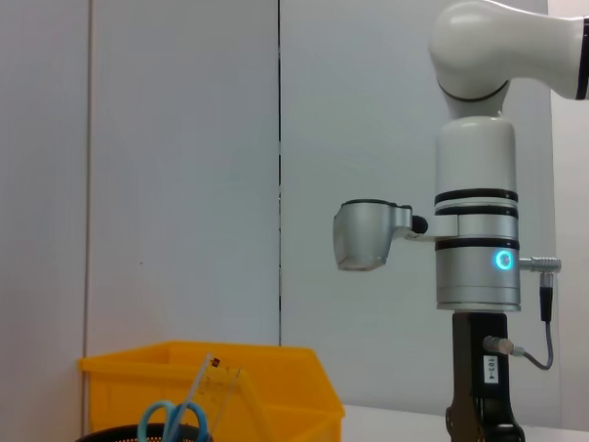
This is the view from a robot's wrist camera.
Operator: Depth to pixel (x=113, y=117), please. Roughly is fine.
Robot: 618 millimetres
Operator: How far is pixel (x=155, y=227) from me, looking through this camera? Roughly is fine.
Robot: 673 millimetres
Operator: Please compute the straight-line distance between pixel (x=67, y=333) and pixel (x=137, y=345). Roughly is fine.
Robot: 99 millimetres
Operator: i need the depth for pixel (x=137, y=345)
Roughly is fine.
Robot: 641 millimetres
Operator: depth from camera for pixel (x=574, y=376)
Roughly is fine.
Robot: 1740 millimetres
Operator: Which is farther away in this picture, pixel (x=559, y=6) or pixel (x=67, y=333)?
Robot: pixel (x=559, y=6)
